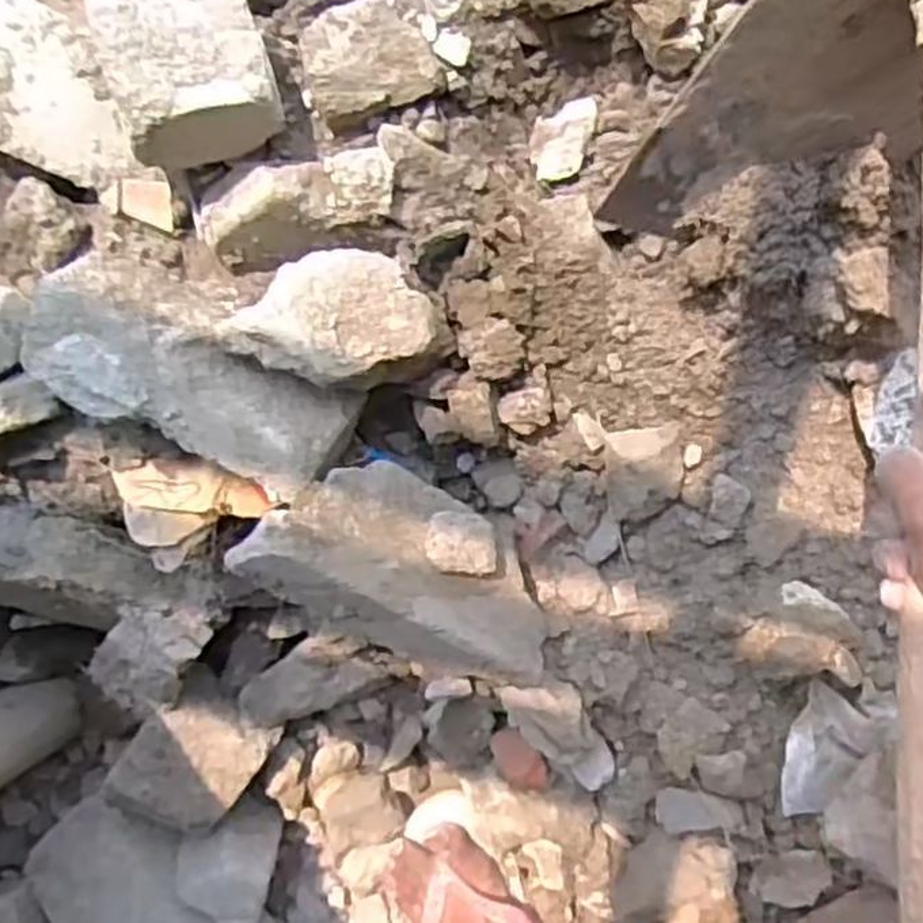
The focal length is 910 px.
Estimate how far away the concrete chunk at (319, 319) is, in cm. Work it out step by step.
Opposite edges: (214, 331), (450, 331)
Physical span: about 15.9 cm
Span in the image = 450 - 214 = 236 px
Depth = focal length * physical span / span in the image = 910 * 15.9 / 236 = 61.3 cm
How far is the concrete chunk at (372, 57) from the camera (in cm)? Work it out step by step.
Opposite edges: (305, 92), (429, 42)
Physical span: about 9.1 cm
Span in the image = sqrt((429 - 305)^2 + (92 - 42)^2) = 134 px
Depth = focal length * physical span / span in the image = 910 * 9.1 / 134 = 61.8 cm
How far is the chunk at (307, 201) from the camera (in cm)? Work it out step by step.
Opposite edges: (196, 227), (394, 196)
Physical span: about 13.7 cm
Span in the image = sqrt((394 - 196)^2 + (227 - 196)^2) = 200 px
Depth = focal length * physical span / span in the image = 910 * 13.7 / 200 = 62.3 cm
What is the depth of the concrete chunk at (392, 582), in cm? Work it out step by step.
Opposite edges: (255, 525), (543, 668)
Physical span: about 23.2 cm
Span in the image = sqrt((543 - 255)^2 + (668 - 525)^2) = 322 px
Depth = focal length * physical span / span in the image = 910 * 23.2 / 322 = 65.6 cm
